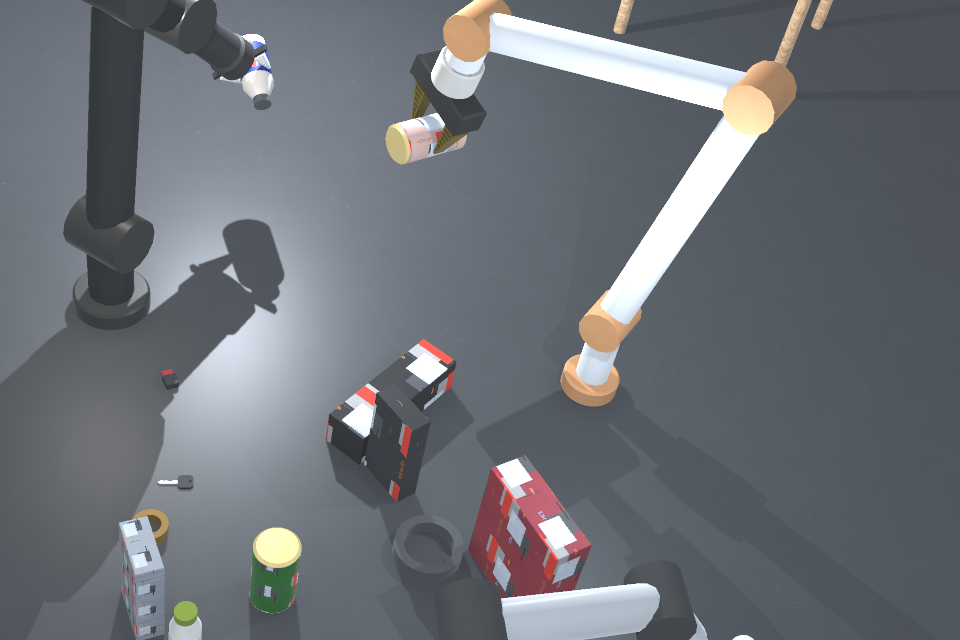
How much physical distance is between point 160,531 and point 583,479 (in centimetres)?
66.9

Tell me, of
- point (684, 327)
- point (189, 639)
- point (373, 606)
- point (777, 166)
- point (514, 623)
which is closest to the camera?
point (514, 623)

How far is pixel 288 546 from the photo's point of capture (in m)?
1.798

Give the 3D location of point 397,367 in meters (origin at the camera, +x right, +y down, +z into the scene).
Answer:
(-0.134, 0.077, 2.141)

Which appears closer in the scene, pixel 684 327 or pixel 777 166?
pixel 684 327

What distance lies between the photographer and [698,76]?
1.789 m

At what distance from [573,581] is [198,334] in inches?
30.76

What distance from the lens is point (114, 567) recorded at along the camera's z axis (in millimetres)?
1869

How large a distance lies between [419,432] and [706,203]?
0.534 m

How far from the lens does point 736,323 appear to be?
96.49 inches

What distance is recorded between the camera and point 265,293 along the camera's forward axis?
7.542 ft

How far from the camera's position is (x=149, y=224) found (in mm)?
2099

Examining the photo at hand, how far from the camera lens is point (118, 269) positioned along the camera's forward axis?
6.828 feet

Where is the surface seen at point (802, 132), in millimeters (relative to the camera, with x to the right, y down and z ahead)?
(717, -417, 2930)

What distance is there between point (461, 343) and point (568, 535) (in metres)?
0.581

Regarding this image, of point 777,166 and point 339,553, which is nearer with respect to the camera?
point 339,553

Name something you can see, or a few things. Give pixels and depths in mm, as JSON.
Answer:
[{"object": "plug", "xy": [170, 379], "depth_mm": 2111}, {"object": "key", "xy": [181, 482], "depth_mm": 1986}]

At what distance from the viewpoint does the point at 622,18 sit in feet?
10.036
